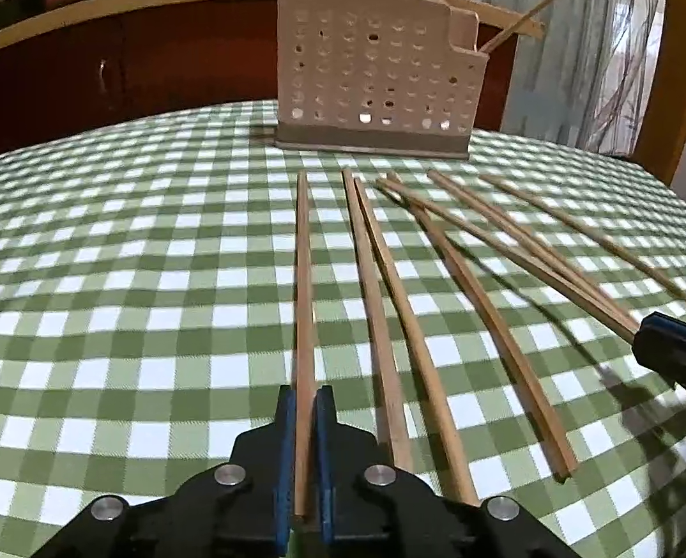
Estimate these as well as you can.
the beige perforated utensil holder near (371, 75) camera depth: 0.290m
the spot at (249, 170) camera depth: 0.286m
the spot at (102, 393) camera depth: 0.125m
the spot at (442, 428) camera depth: 0.126m
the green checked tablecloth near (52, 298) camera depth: 0.158m
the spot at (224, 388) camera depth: 0.136m
